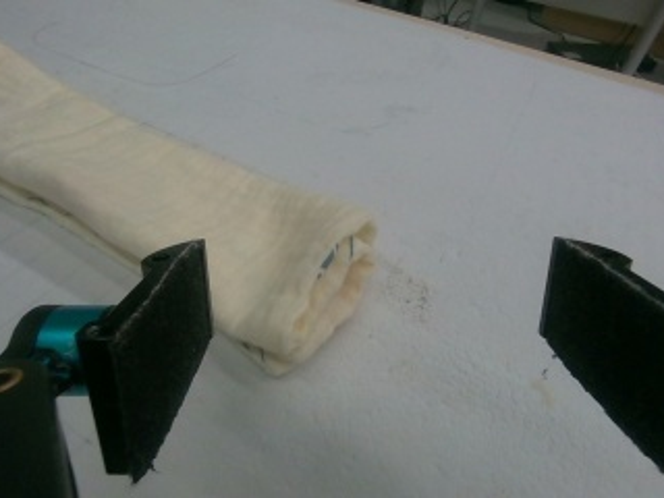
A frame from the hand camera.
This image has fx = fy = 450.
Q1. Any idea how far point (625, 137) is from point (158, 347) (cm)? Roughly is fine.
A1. 33cm.

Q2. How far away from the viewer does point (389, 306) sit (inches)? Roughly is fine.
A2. 7in.

